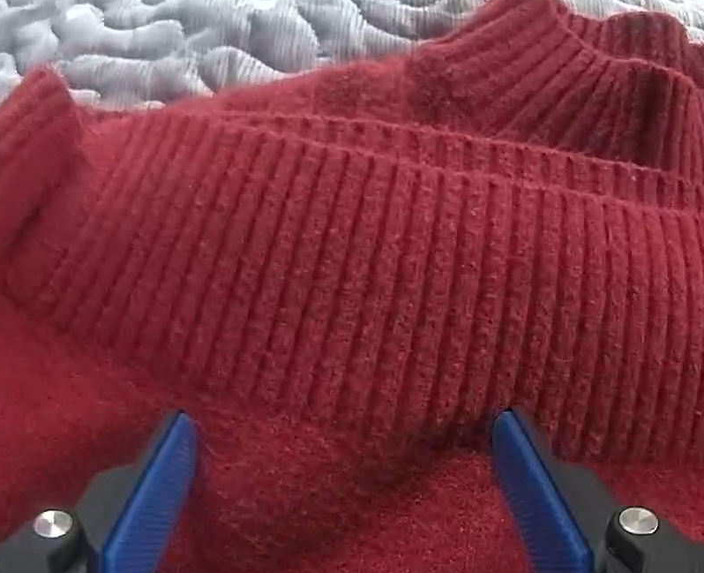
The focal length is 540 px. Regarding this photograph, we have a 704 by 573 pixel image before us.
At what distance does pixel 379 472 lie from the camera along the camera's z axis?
122 mm

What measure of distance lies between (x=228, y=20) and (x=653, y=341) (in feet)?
0.550

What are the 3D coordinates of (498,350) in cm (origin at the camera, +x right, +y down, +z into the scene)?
(3.5, 1.6, 12.6)

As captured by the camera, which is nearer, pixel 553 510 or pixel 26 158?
pixel 553 510

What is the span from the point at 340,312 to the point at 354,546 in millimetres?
56

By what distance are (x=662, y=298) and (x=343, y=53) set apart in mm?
124

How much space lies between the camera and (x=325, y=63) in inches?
6.55

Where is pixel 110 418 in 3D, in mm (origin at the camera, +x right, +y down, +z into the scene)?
(-59, 33, 121)

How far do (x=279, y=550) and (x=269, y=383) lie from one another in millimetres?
40

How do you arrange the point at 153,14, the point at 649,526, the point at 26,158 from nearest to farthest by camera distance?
the point at 649,526 → the point at 26,158 → the point at 153,14

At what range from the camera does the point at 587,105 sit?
0.149 metres

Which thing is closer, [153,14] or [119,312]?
[119,312]

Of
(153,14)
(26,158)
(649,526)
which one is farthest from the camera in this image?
(153,14)

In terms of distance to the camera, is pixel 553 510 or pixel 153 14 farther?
pixel 153 14

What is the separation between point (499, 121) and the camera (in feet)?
0.488

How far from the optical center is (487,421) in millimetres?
124

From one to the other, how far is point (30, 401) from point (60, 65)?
0.125 m

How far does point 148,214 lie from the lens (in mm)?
132

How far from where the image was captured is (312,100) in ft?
0.490

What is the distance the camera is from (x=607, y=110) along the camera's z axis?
0.479 feet

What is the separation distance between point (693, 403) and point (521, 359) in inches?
2.04

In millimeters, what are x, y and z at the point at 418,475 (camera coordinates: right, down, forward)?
(16, 45, 122)

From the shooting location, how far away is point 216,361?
127 mm
